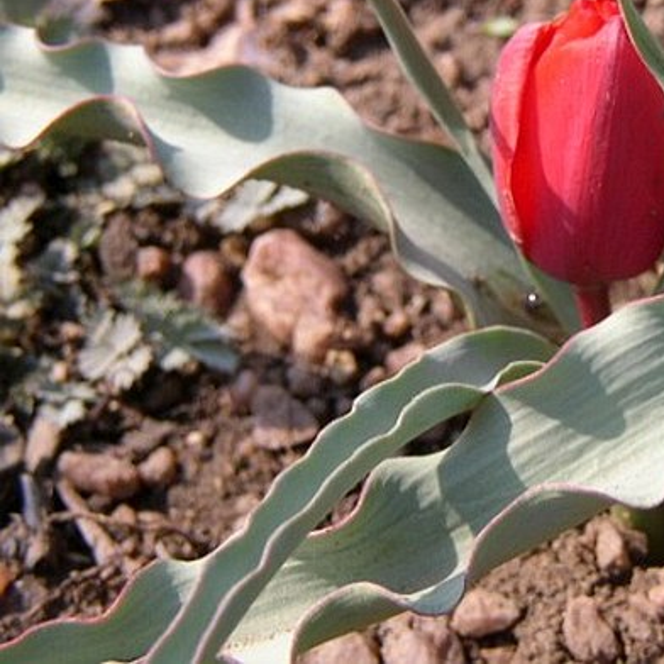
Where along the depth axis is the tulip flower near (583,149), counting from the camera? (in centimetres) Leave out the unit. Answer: 31.3
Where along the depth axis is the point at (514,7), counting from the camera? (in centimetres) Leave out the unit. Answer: 44.9
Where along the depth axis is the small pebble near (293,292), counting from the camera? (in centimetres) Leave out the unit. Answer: 39.9
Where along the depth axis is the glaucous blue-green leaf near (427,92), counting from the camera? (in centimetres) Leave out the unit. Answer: 33.7
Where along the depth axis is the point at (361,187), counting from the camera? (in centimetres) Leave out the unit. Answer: 34.5
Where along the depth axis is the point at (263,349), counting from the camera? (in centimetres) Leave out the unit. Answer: 39.5
